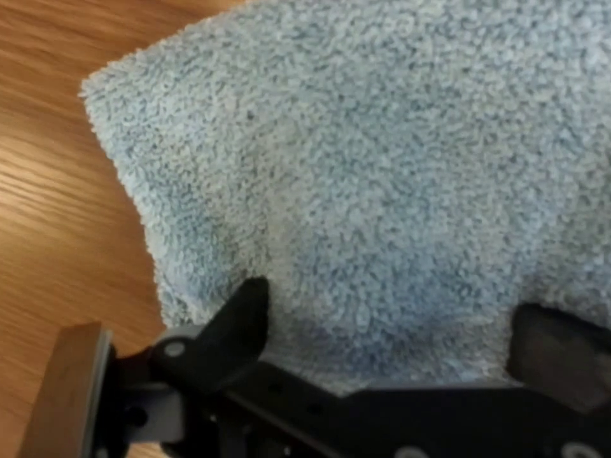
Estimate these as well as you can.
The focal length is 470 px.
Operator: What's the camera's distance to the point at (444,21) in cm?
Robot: 11.4 cm
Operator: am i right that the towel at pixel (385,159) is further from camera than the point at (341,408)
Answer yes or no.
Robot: yes
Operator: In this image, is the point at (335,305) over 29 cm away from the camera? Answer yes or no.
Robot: no
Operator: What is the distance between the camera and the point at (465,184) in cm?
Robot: 12.3 cm
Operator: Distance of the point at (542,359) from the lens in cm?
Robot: 11.9 cm
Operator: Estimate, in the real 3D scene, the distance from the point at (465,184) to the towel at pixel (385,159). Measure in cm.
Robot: 2.2 cm
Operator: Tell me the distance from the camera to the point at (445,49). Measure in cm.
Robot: 11.6 cm
